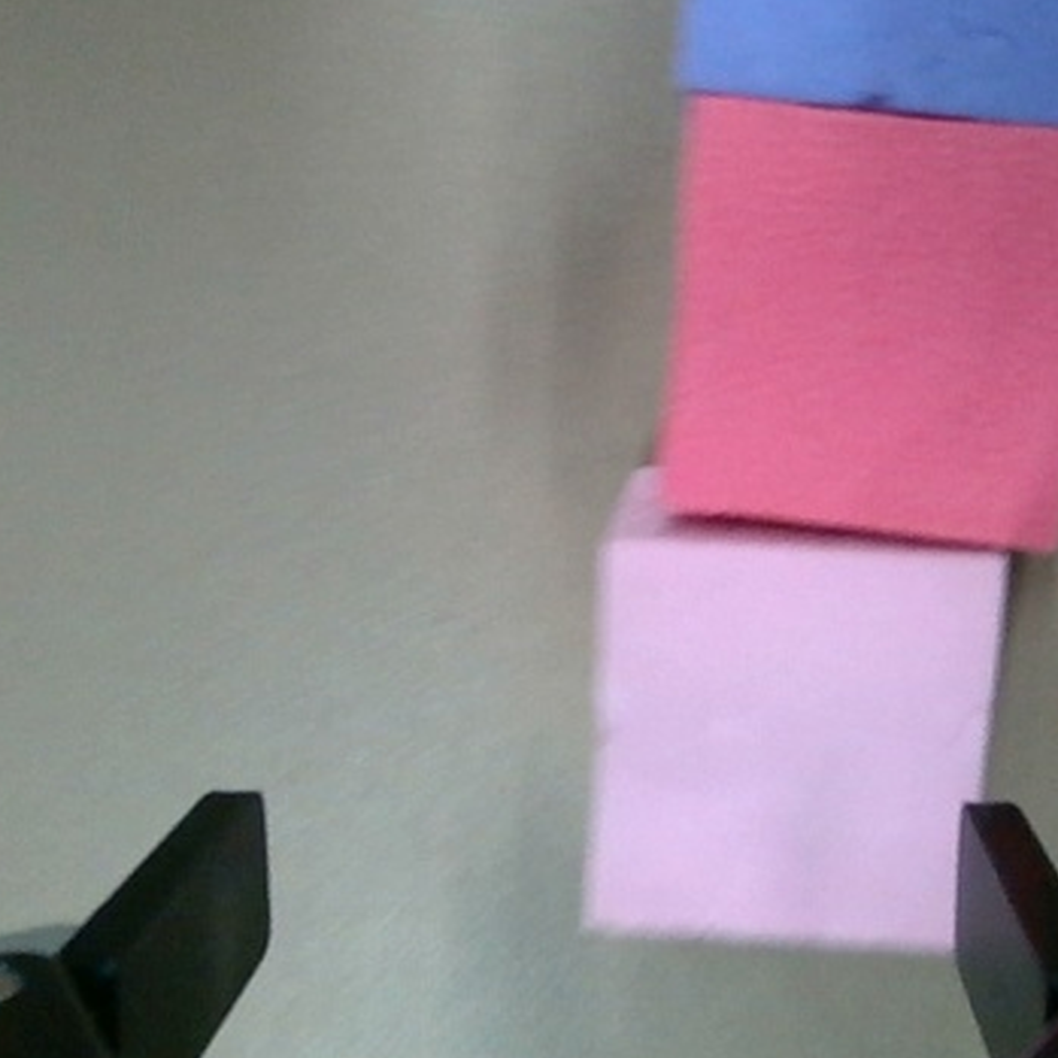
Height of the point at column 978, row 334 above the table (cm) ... 6
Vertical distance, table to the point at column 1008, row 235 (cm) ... 6
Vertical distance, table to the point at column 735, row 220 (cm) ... 6
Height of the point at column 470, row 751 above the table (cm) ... 0
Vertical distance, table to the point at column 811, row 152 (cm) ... 6
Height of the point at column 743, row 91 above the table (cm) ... 6
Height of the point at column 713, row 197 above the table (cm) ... 6
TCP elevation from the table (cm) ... 7
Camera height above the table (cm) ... 23
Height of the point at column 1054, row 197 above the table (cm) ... 6
